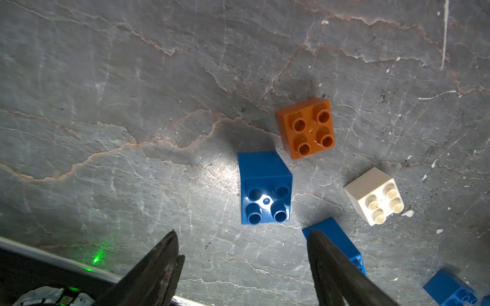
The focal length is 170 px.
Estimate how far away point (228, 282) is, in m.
0.179
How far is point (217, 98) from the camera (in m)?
0.122
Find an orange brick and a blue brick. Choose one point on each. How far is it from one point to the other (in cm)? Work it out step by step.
Orange brick: pixel (305, 128), depth ~ 10.9 cm
Blue brick: pixel (265, 188), depth ~ 10.2 cm
Gap across the image ~ 4.2 cm
Depth gap = 10.9 - 10.2 = 0.7 cm
Total distance = sqrt(gap across the image**2 + depth gap**2) = sqrt(4.2**2 + 0.7**2) = 4.3 cm
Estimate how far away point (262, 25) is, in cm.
11.0
